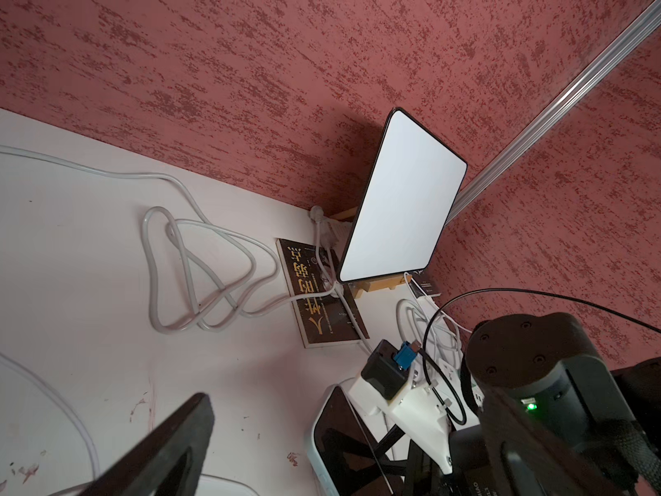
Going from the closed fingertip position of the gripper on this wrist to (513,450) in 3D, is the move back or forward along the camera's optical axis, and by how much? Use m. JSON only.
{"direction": "back", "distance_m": 0.019}

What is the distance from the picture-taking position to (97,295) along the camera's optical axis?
325 millimetres

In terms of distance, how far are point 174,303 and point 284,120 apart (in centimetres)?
34.4

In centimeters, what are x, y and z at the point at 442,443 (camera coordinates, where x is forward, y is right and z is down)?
(22.3, 9.2, 15.0)

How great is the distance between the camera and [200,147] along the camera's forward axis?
20.11 inches

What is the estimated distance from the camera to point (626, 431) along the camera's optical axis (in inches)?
5.57

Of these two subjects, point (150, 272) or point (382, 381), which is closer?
point (382, 381)

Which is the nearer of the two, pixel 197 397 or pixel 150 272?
pixel 197 397

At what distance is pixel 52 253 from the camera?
0.33 metres

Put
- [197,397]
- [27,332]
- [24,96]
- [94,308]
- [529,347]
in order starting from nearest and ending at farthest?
[197,397], [529,347], [27,332], [94,308], [24,96]

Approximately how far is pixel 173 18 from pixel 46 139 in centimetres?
23.6

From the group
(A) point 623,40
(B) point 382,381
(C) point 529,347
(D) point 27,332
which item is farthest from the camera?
(A) point 623,40

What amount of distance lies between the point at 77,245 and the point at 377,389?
1.217 ft

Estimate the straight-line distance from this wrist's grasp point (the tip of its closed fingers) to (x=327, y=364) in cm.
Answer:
37.3

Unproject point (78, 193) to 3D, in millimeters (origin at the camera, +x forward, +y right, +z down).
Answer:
(385, -329, -68)

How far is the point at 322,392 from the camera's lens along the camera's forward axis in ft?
1.35

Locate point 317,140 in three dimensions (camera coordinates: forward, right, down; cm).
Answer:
(56.9, -2.4, -20.6)

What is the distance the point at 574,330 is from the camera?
0.519 ft

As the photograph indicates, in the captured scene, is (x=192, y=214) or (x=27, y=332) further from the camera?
(x=192, y=214)

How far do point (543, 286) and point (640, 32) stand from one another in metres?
0.58

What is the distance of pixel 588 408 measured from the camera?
5.68 inches

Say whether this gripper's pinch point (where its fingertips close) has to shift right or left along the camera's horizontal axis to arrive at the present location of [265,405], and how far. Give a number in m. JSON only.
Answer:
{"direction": "left", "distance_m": 0.086}

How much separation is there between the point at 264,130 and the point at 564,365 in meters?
0.52

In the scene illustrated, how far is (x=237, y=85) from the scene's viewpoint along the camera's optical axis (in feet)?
1.49

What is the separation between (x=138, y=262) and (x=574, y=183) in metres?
0.91

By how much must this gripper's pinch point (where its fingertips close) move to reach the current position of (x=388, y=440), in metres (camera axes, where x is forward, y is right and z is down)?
(0.192, 0.055, 0.138)

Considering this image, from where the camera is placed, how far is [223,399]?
331 millimetres
